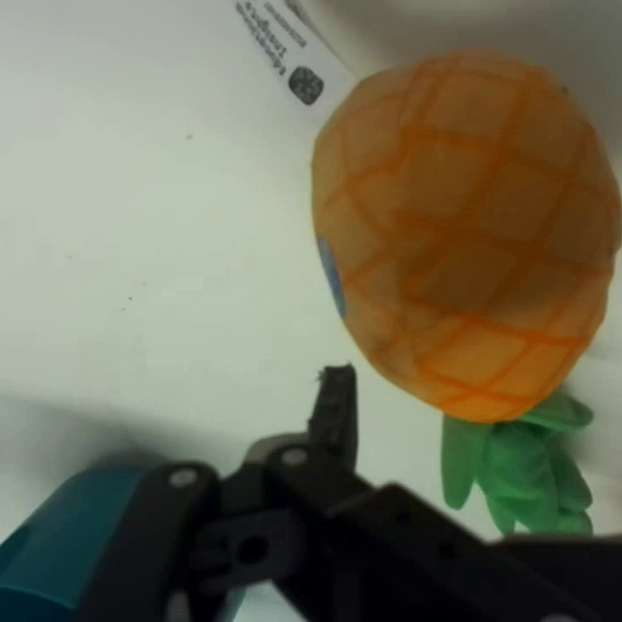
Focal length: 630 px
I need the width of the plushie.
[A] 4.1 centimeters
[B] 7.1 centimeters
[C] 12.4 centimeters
[B] 7.1 centimeters
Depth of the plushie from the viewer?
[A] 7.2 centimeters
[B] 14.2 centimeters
[B] 14.2 centimeters
